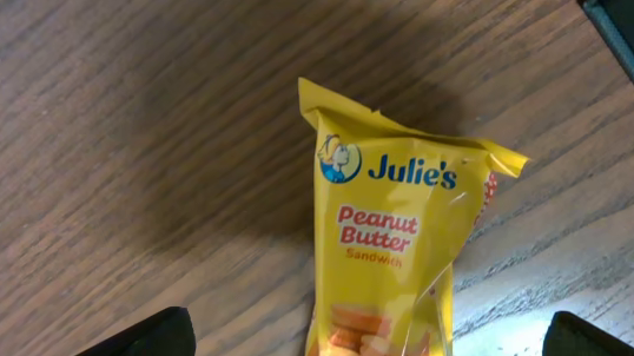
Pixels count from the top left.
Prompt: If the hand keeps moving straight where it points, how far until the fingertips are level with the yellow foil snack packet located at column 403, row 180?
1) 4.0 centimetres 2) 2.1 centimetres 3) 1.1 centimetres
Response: 2

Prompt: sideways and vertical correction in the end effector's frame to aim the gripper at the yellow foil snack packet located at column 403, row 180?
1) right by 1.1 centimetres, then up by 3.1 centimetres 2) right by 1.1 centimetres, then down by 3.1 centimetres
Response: 1

